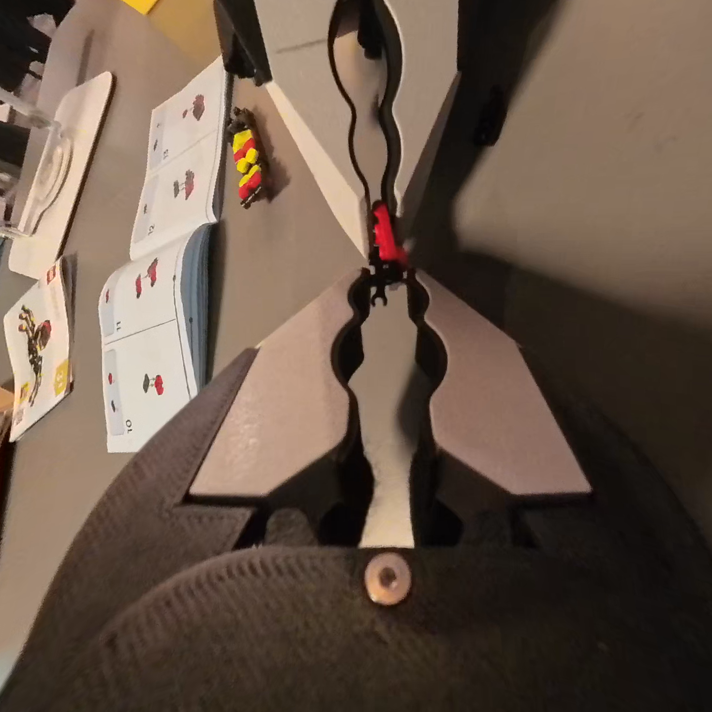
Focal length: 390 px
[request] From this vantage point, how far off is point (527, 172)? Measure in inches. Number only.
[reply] 5
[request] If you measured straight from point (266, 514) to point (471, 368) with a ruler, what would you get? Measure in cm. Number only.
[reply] 5
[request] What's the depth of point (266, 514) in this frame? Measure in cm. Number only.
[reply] 7
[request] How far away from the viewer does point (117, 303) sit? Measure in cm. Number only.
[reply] 27
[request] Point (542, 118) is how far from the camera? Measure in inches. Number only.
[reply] 5
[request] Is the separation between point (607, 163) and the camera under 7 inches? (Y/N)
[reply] Y
